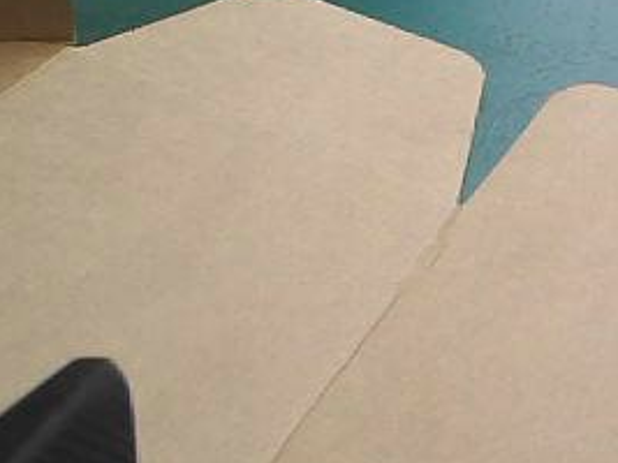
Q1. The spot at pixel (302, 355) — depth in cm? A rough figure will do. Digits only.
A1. 37

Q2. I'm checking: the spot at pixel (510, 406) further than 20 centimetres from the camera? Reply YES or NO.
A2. YES.

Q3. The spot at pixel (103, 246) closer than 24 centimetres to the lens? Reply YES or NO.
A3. NO.

